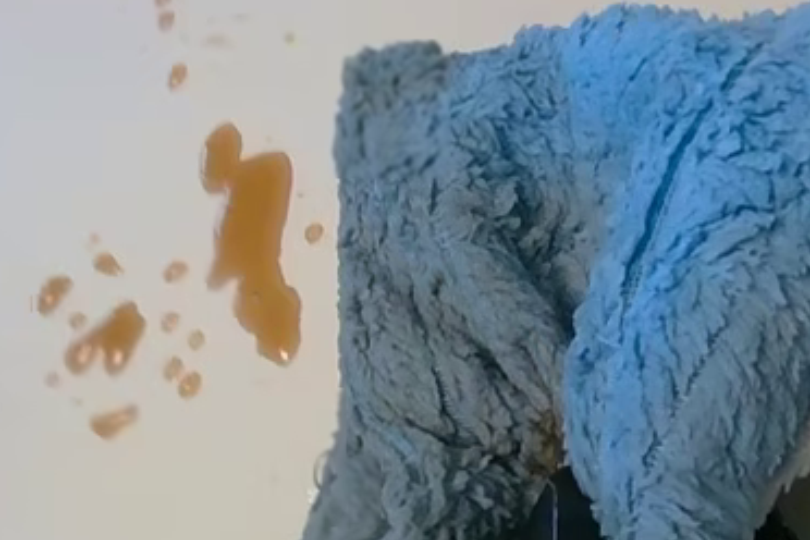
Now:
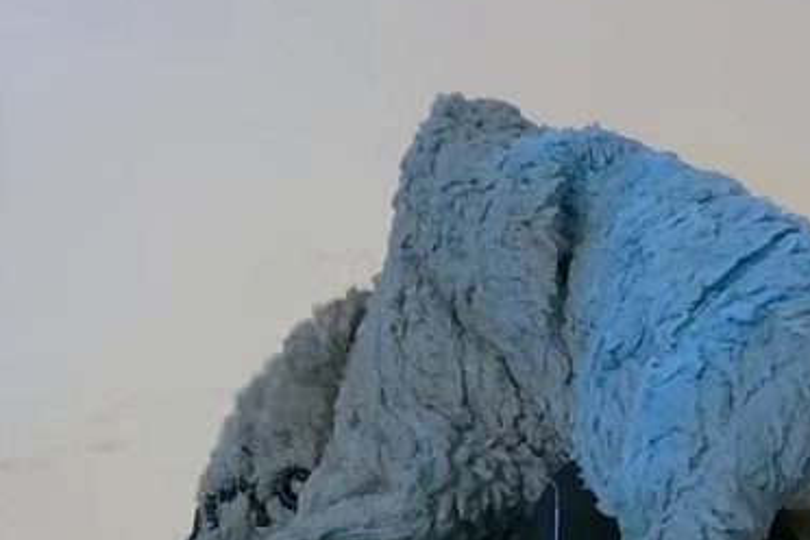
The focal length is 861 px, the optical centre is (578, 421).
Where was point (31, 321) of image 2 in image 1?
out of view
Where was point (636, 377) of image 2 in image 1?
moved
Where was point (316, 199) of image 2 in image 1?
out of view
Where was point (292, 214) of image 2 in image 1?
out of view
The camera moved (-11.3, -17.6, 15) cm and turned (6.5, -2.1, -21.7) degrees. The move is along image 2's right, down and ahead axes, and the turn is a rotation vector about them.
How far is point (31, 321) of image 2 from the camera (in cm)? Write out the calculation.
Match in image 1: out of view, so can't triangulate
Depth by eye ≈ 20.8 cm
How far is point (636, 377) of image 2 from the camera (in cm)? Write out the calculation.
Match in image 1: it moved, so can't triangulate
Depth by eye ≈ 10.2 cm
